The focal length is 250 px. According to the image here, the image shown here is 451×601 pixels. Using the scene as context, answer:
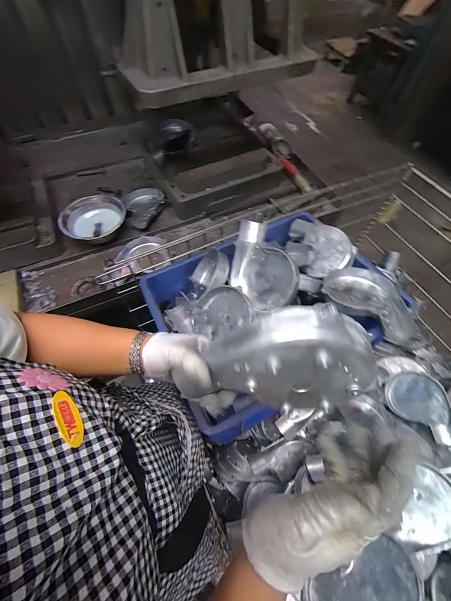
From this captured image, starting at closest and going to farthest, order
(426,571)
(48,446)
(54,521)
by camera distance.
(54,521) < (48,446) < (426,571)

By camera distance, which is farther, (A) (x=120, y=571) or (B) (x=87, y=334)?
(B) (x=87, y=334)

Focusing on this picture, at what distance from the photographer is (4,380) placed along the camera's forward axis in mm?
202

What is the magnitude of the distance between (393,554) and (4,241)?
48.74 inches

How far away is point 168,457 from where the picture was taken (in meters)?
0.359

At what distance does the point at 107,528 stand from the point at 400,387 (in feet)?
2.941

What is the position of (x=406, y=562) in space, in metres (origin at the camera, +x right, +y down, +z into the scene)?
(0.381, 0.551, 0.529)

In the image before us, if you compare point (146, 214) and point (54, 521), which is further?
point (146, 214)

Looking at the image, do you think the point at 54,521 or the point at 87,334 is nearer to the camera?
the point at 54,521

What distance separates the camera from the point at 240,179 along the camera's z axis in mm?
898

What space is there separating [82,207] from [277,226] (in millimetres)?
637

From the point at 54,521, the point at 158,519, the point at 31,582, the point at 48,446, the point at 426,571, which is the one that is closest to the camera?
the point at 31,582

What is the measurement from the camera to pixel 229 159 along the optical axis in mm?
878

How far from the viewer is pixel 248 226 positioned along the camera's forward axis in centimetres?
55.1

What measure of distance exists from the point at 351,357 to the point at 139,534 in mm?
236

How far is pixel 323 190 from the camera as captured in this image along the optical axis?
2.412ft

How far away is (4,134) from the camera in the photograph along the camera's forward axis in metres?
1.029

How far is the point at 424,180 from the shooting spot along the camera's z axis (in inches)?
33.26

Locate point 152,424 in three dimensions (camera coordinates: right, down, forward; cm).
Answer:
(-9.8, 16.8, 33.9)

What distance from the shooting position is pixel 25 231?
2.373ft

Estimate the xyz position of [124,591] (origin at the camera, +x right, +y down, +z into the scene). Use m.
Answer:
(-0.070, 0.202, 0.175)

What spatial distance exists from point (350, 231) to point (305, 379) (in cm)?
94.7

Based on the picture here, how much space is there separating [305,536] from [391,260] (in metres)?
1.082
